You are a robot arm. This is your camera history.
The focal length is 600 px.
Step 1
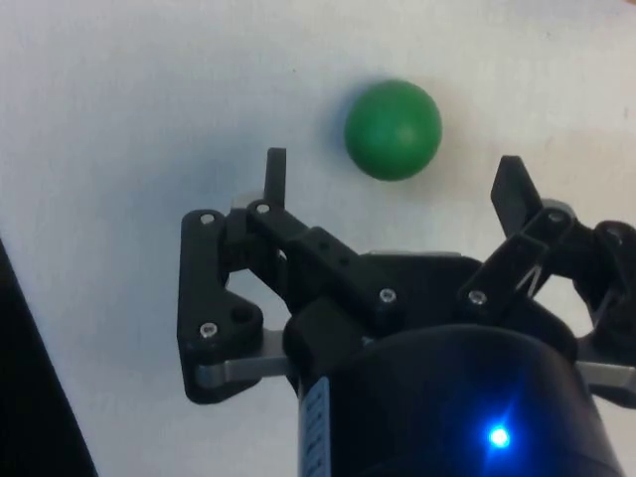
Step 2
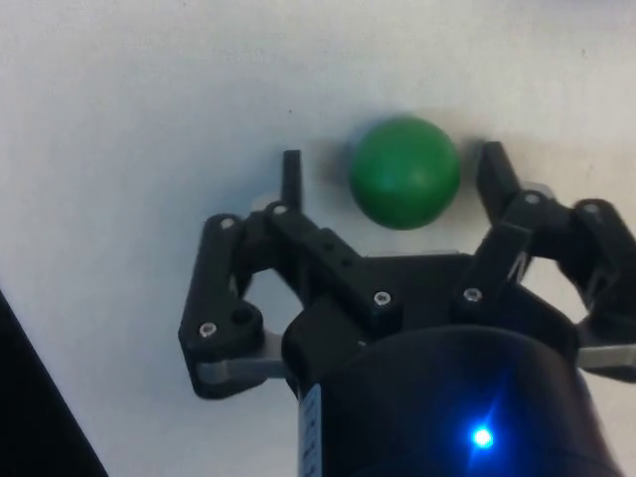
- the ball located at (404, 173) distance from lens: 8.7 inches.
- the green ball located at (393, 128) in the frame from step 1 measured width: 1.7 inches.
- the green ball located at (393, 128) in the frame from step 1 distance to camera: 10.0 inches.
